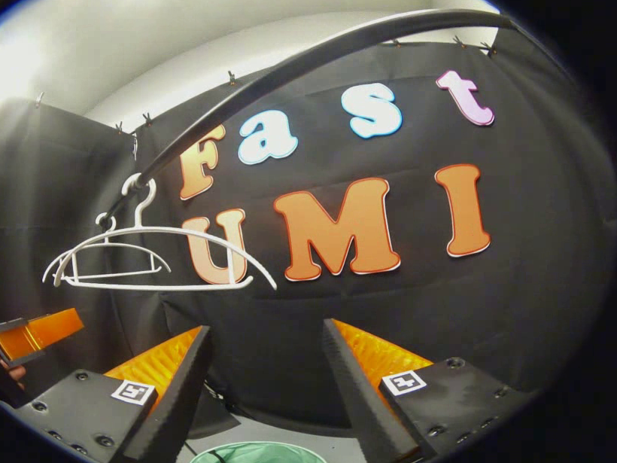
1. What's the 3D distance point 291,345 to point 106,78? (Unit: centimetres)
262.1cm
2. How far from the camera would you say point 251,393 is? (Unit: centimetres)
91.2cm
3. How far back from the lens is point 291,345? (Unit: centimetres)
84.3cm
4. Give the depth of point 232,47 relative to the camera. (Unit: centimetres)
118.4cm
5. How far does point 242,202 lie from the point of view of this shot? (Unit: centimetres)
81.2cm
